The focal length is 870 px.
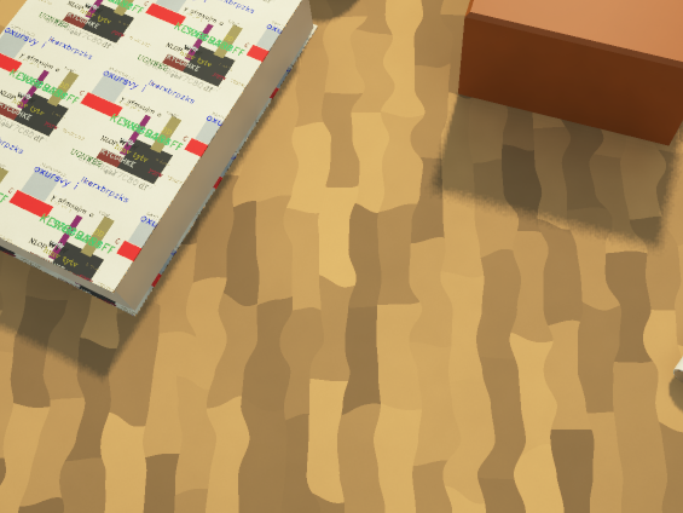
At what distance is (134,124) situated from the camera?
0.43 meters

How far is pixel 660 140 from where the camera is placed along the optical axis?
434 millimetres

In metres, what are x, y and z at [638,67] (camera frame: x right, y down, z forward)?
(0.136, -0.087, 0.388)

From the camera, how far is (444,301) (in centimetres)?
41.5

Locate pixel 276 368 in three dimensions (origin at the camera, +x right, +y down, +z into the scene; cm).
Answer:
(-3.0, 5.3, 40.9)

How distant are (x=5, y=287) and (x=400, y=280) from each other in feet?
0.63

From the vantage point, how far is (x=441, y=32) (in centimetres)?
47.5

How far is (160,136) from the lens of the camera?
422mm

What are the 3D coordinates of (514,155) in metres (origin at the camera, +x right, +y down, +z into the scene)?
(0.089, -0.052, 0.443)

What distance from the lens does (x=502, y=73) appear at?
42.7 cm

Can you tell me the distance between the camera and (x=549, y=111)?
0.44 meters

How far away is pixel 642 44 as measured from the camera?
38.3 centimetres

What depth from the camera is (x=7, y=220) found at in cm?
41.1

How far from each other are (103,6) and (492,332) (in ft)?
0.84

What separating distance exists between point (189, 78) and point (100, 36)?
2.08 inches
